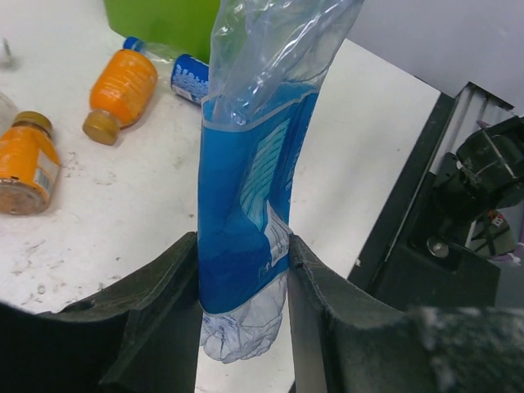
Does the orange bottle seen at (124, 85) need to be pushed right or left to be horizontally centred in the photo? right
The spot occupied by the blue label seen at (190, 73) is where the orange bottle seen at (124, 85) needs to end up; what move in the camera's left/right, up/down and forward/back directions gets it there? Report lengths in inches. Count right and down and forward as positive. 2.9, -1.1, 1.4
